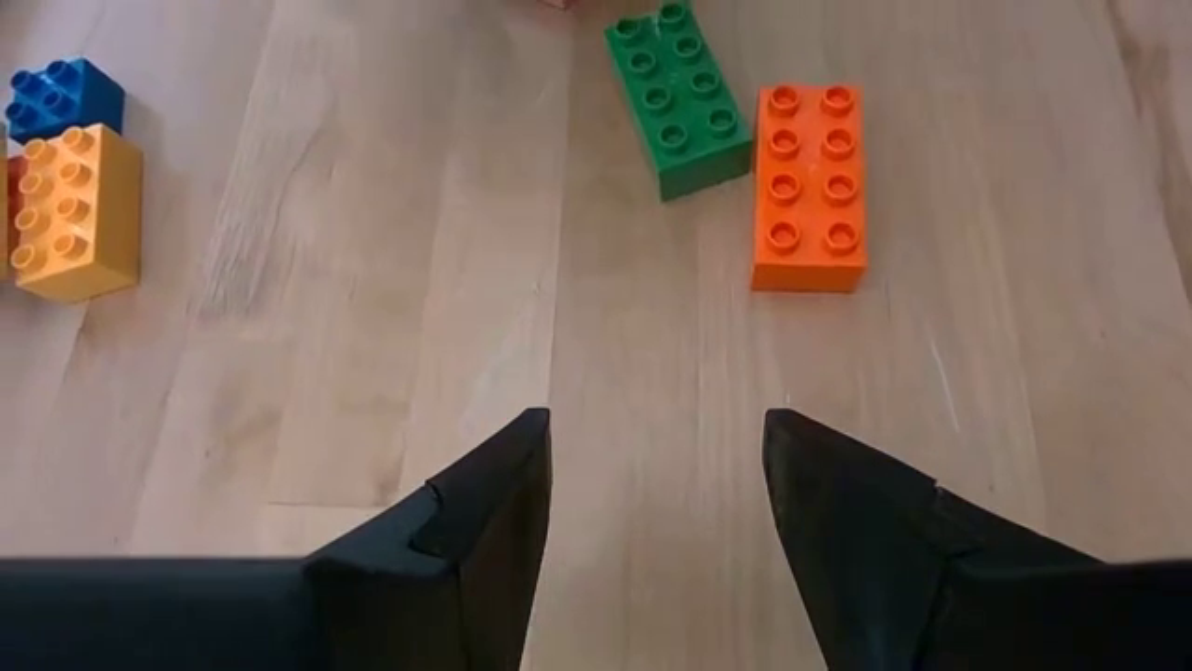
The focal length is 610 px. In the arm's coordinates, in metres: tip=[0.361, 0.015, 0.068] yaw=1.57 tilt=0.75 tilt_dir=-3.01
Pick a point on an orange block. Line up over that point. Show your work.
Orange block: at (809, 220)
Spot straight below the gripper: (668, 500)
Gap right in the picture ≈ 0.045 m
Gap up in the picture ≈ 0.076 m
Picture right, in the arm's axes = (cos(yaw), sin(yaw)) = (cos(1.57), sin(1.57)) = (0.001, 1.000)
Picture up, in the arm's axes = (-sin(yaw), cos(yaw)) = (-1.000, 0.001)
Move = gap right × picture right + gap up × picture up = 0.045 × (0.001, 1.000) + 0.076 × (-1.000, 0.001) = (-0.076, 0.045) m
Goal = tip + move = (0.361, 0.015) + (-0.076, 0.045) = (0.285, 0.060) m
Length of the move = √((-0.076)² + 0.045²) = 0.088 m
Lined up to begin with (within 0.02 m)? 0.088 ≥ 0.02, so no
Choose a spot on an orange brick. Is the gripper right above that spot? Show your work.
Orange brick: at (77, 254)
Spot straight below the gripper: (668, 500)
Gap right in the picture ≈ -0.208 m
Gap up in the picture ≈ 0.088 m
Picture right, in the arm's axes = (cos(yaw), sin(yaw)) = (cos(1.57), sin(1.57)) = (0.001, 1.000)
Picture up, in the arm's axes = (-sin(yaw), cos(yaw)) = (-1.000, 0.001)
Move = gap right × picture right + gap up × picture up = -0.208 × (0.001, 1.000) + 0.088 × (-1.000, 0.001) = (-0.088, -0.208) m
Goal = tip + move = (0.361, 0.015) + (-0.088, -0.208) = (0.273, -0.193) m
Length of the move = √((-0.088)² + (-0.208)²) = 0.226 m
Lined up (within 0.02 m)? 0.226 ≥ 0.02, so no
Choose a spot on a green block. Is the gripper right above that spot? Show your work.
Green block: at (697, 138)
Spot straight below the gripper: (668, 500)
Gap right in the picture ≈ 0.015 m
Gap up in the picture ≈ 0.109 m
Picture right, in the arm's axes = (cos(yaw), sin(yaw)) = (cos(1.57), sin(1.57)) = (0.001, 1.000)
Picture up, in the arm's axes = (-sin(yaw), cos(yaw)) = (-1.000, 0.001)
Move = gap right × picture right + gap up × picture up = 0.015 × (0.001, 1.000) + 0.109 × (-1.000, 0.001) = (-0.109, 0.015) m
Goal = tip + move = (0.361, 0.015) + (-0.109, 0.015) = (0.252, 0.030) m
Length of the move = √((-0.109)² + 0.015²) = 0.110 m
Lined up (within 0.02 m)? 0.110 ≥ 0.02, so no
